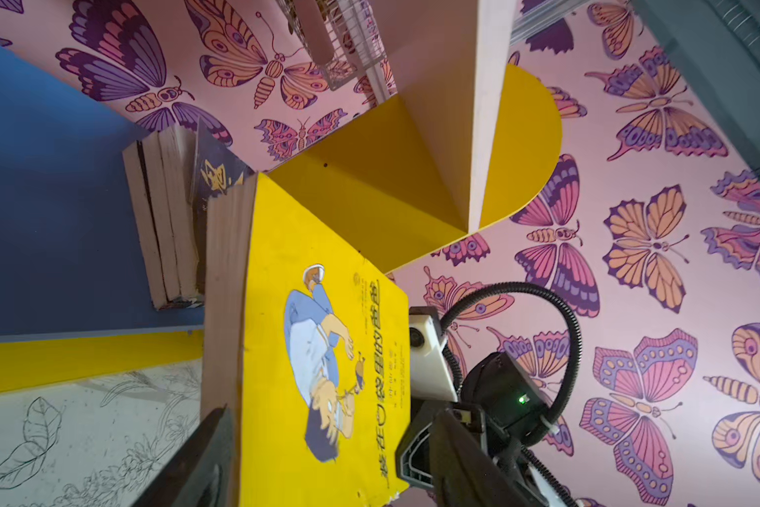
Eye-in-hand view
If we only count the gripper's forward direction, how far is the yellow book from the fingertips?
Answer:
Approximately 7.3 cm.
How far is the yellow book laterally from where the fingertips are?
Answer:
1.0 cm to the left.
